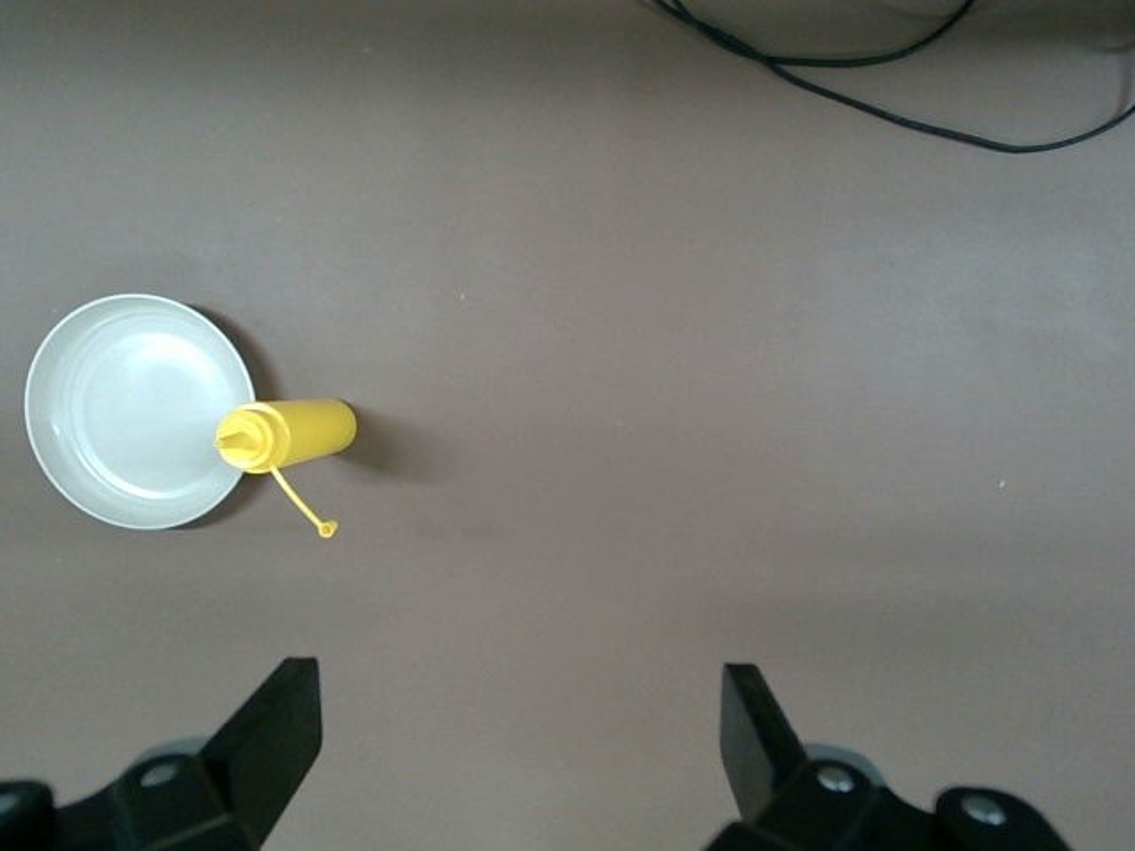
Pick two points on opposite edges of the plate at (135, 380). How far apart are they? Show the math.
True size ≈ 19.7 cm
Edges: (118, 524), (154, 296)
Size in the image = sqrt((154 - 118)^2 + (524 - 296)^2) = 231 px
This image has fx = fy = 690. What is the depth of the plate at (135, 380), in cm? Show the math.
Distance = focal length * true size / size in the image = 690 * 19.7 / 231 = 58.8 cm
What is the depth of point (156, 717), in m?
0.618
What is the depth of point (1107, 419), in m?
0.568
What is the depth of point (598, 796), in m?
0.609
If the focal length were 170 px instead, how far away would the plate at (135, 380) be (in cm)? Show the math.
Distance = focal length * true size / size in the image = 170 * 19.7 / 231 = 14.5 cm
